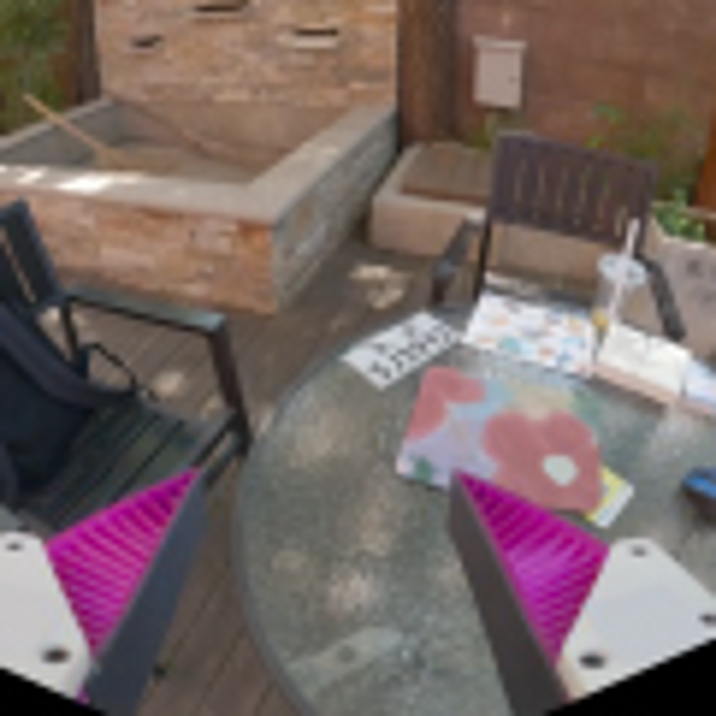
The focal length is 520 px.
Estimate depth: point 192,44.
approximately 315.2 cm
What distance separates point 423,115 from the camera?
approximately 298.7 cm
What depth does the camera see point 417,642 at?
approximately 44.9 cm
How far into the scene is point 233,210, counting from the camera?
approximately 183.5 cm
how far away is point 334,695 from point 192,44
approximately 396.0 cm
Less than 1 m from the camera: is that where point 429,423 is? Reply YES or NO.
YES
